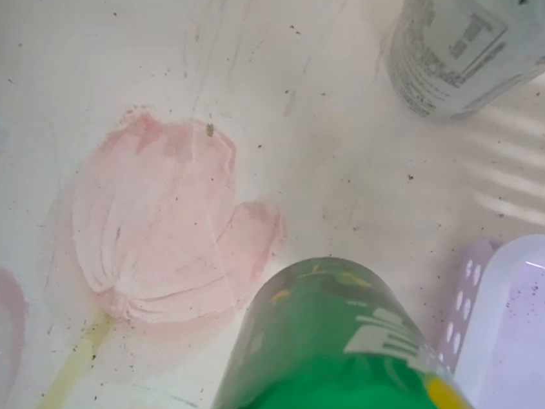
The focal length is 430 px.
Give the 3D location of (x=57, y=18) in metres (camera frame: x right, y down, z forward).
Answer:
(-0.110, -0.092, 0.252)

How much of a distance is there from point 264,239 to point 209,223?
0.100ft

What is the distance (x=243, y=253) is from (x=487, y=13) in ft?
0.56

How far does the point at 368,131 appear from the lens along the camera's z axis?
22.3 cm

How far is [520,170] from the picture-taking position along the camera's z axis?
20.9 centimetres

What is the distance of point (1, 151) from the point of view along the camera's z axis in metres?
0.26

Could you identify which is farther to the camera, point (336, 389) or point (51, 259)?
point (51, 259)

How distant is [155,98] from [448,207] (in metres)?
0.16

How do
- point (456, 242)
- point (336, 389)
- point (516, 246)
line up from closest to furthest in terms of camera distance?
point (336, 389) → point (516, 246) → point (456, 242)

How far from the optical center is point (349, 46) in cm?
22.4

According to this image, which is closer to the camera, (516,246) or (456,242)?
(516,246)

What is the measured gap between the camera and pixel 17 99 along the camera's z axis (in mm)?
258

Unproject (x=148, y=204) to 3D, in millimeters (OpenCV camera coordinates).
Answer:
(-63, 0, 247)

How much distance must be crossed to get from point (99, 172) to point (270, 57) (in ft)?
0.35

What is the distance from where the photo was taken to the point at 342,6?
8.83 inches

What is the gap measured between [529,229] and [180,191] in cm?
18.6

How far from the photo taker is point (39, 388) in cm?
26.1

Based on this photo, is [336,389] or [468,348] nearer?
[336,389]

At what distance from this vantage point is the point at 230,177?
0.781ft

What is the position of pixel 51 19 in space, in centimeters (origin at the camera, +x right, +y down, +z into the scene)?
(-11.3, -9.1, 25.3)

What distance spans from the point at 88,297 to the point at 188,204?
72 millimetres

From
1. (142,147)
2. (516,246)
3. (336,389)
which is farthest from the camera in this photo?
(142,147)

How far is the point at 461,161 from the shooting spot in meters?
0.21
